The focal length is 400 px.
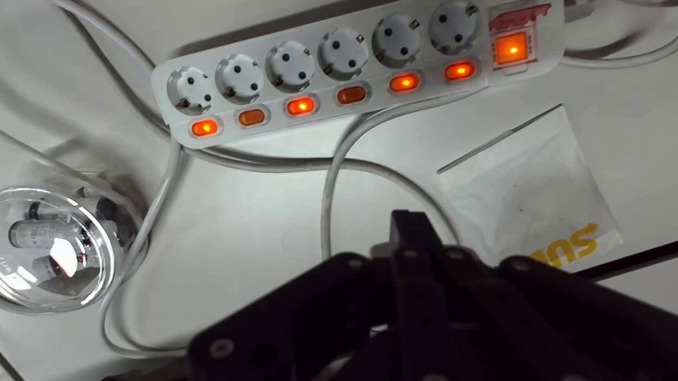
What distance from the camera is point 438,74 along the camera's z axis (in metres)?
0.302

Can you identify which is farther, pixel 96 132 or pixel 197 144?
pixel 96 132

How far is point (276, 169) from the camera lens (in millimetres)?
370

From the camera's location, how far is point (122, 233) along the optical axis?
0.363 m

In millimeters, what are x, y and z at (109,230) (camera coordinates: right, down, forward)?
(-200, 35, 346)

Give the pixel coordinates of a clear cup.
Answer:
[46,245]

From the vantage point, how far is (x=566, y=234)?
1.252 feet

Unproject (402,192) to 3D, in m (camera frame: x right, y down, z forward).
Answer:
(0.061, 0.002, 0.384)

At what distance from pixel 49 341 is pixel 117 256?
20.1cm

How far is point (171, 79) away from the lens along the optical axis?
0.319 meters

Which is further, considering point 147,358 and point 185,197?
point 147,358

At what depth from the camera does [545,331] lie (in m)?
0.085

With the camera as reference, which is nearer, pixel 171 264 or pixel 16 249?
pixel 16 249

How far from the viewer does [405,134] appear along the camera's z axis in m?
0.365

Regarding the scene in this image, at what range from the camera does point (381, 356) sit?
8.6 centimetres

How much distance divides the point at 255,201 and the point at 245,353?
31.3 centimetres

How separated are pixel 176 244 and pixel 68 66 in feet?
0.618

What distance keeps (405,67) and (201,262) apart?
28.1 cm
